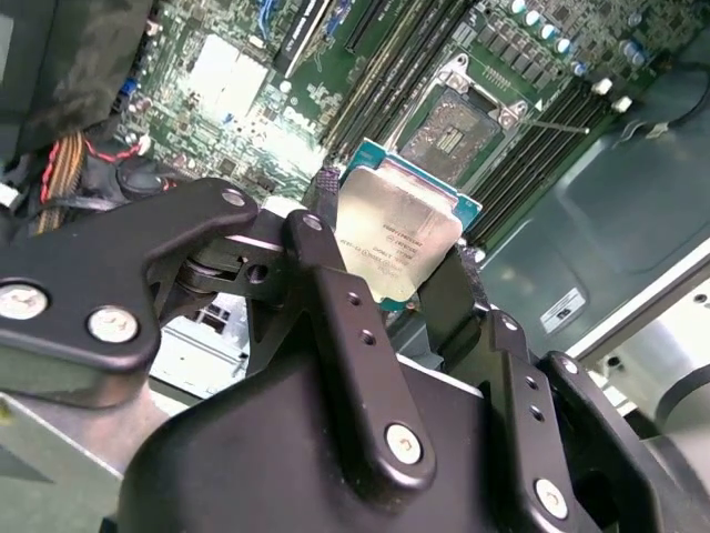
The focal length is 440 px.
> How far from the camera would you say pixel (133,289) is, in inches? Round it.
It's 3in away.
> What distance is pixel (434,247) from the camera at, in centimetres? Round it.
The camera is 15cm from pixel (434,247).
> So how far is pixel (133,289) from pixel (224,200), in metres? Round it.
About 0.04m apart.
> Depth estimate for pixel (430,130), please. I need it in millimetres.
It's about 325mm away.
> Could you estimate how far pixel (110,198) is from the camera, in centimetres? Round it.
Approximately 35cm.
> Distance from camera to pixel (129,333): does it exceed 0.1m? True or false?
false
